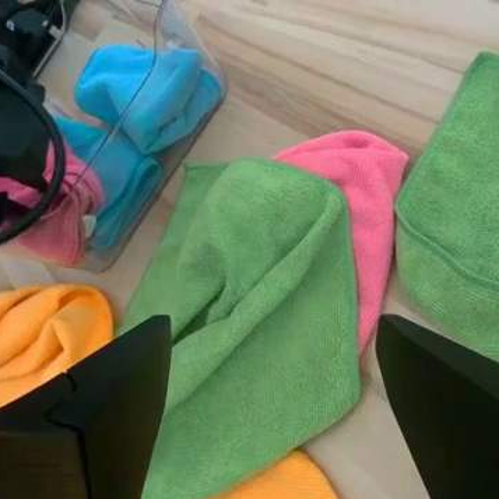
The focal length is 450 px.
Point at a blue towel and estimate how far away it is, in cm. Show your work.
Position in the image: (181, 92)
Edges: (120, 128), (176, 49)
Size in pixels = √((176 - 120)² + (128 - 49)²) = 97 px
Real size ≈ 8.0 cm
Depth = focal length · real size / size in pixels = 450 · 8.0 / 97 = 37.1 cm
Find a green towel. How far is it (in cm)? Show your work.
Position in the image: (249, 280)
Edges: (223, 165), (258, 470)
Size in pixels = √((258 - 223)² + (470 - 165)²) = 307 px
Real size ≈ 21.2 cm
Depth = focal length · real size / size in pixels = 450 · 21.2 / 307 = 31.1 cm
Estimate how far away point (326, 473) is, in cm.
27.4
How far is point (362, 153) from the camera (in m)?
0.299
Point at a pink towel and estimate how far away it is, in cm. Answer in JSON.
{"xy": [351, 158], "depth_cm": 29.7}
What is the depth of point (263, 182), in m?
0.305
